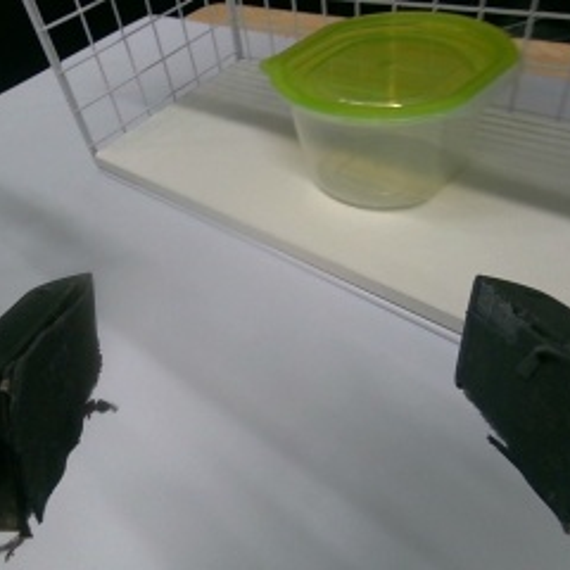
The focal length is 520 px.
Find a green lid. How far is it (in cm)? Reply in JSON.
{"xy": [397, 65], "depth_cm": 25.9}
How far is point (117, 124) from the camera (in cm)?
40.5
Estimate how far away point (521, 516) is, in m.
0.165
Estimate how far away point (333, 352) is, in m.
0.223
